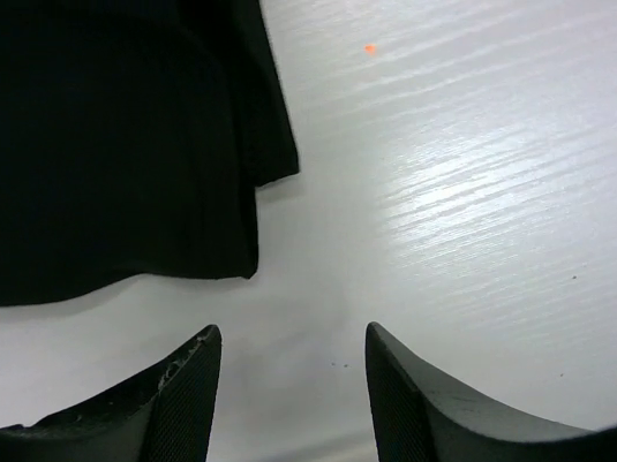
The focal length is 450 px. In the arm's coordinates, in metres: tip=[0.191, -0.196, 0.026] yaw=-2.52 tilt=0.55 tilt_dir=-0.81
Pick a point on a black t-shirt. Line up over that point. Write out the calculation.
Black t-shirt: at (69, 151)
Going straight down, the gripper lands at: (294, 309)
Error right in the image ≈ -0.075 m
Error up in the image ≈ 0.059 m
Image right, in the arm's axes = (cos(yaw), sin(yaw)) = (cos(-2.52), sin(-2.52)) = (-0.813, -0.582)
Image up, in the arm's axes = (-sin(yaw), cos(yaw)) = (0.582, -0.813)
Move = error right × image right + error up × image up = -0.075 × (-0.813, -0.582) + 0.059 × (0.582, -0.813) = (0.095, -0.004) m
Target = tip + move = (0.191, -0.196) + (0.095, -0.004) = (0.286, -0.200) m
Length of the move = √(0.095² + (-0.004)²) = 0.095 m
Lined up already (within 0.02 m)? 0.095 ≥ 0.02, so no
